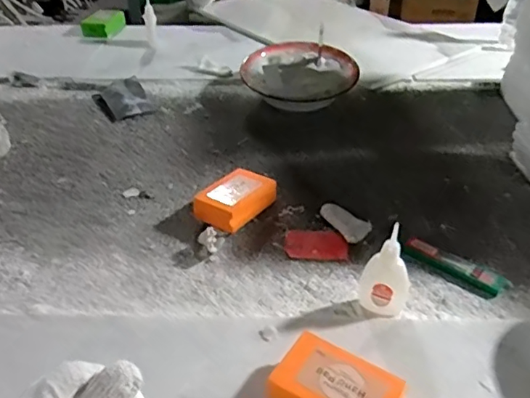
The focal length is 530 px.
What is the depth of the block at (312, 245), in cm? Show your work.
Edge pixels: (283, 245), (348, 246)
True span ≈ 7.3 cm
Apparent span = √((348 − 283)² + (246 − 245)²) = 65 px
Depth = focal length × true span ÷ apparent span = 530 × 7.3 ÷ 65 = 59.5 cm
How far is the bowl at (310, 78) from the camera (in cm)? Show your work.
Edge pixels: (240, 74), (359, 74)
True span ≈ 20.1 cm
Apparent span = 359 − 240 = 119 px
Depth = focal length × true span ÷ apparent span = 530 × 20.1 ÷ 119 = 89.5 cm
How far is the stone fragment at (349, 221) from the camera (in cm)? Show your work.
Edge pixels: (319, 210), (367, 235)
True span ≈ 6.4 cm
Apparent span = √((367 − 319)² + (235 − 210)²) = 54 px
Depth = focal length × true span ÷ apparent span = 530 × 6.4 ÷ 54 = 62.8 cm
